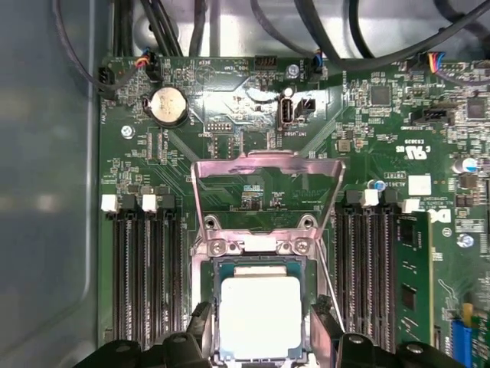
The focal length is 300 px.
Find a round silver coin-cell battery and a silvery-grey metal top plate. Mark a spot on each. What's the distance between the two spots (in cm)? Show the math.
Round silver coin-cell battery: at (167, 104), depth ≈ 16.8 cm
Silvery-grey metal top plate: at (259, 316), depth ≈ 16.4 cm
Difference across the image ≈ 12.6 cm
Depth difference = 16.8 - 16.4 = 0.4 cm
Straight-line distance = sqrt(difference across the image^2 + depth difference^2) = sqrt(12.6^2 + 0.4^2) = 12.6 cm
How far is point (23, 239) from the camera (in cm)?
11.4
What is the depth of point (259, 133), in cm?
17.5
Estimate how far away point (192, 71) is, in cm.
17.5
